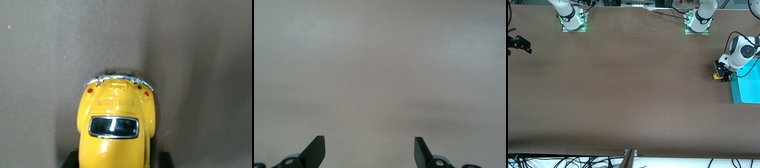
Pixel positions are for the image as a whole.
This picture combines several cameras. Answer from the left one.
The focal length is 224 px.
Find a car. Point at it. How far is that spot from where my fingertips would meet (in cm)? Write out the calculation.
Where the fingertips would meet: at (120, 163), depth: about 16.4 cm
Car: at (115, 134), depth: about 11.8 cm
Forward = object depth - fingertip depth = 11.8 - 16.4 = -4.6 cm
Right of the fingertips: about 0.0 cm
Down from the fingertips: about -3.3 cm
Total distance = sqrt(forward^2 + right^2 + down^2) = sqrt((-4.6)^2 + 0.0^2 + (-3.3)^2) = 5.7 cm
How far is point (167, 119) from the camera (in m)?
0.15
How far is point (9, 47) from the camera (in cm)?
13.8
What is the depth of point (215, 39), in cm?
13.5
